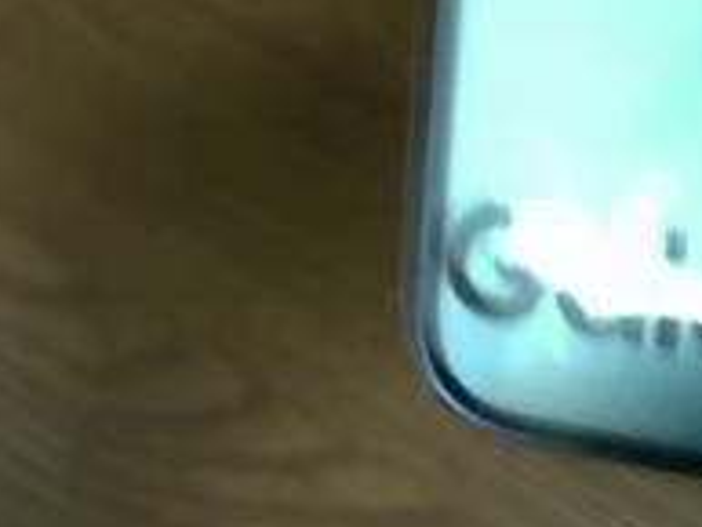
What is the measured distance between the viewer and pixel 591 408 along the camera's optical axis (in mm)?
87

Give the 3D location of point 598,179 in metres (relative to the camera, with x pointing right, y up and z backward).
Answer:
(0.018, 0.006, -0.083)

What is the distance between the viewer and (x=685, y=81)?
0.078 metres

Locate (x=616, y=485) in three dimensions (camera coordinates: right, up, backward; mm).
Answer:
(64, -53, -277)

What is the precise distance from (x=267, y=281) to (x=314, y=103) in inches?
2.08

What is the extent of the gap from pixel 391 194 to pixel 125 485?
0.108 m

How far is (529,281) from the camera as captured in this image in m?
0.087

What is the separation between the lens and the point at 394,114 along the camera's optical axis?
0.333 meters

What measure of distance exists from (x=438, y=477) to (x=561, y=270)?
22.0cm

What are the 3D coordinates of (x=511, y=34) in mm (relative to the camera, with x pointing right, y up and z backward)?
(12, 16, -85)

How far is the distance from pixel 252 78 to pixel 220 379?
3.50 inches

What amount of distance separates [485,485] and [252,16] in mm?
159

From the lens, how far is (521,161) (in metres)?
0.086

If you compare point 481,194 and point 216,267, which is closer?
point 481,194

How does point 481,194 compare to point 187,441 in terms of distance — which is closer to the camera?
point 481,194

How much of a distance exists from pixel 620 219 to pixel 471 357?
17mm

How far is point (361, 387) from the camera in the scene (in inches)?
12.42

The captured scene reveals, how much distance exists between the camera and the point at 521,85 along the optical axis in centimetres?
8.5

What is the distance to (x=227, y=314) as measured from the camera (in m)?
0.341

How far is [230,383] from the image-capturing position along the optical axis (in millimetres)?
334

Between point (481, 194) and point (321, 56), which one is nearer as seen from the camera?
point (481, 194)
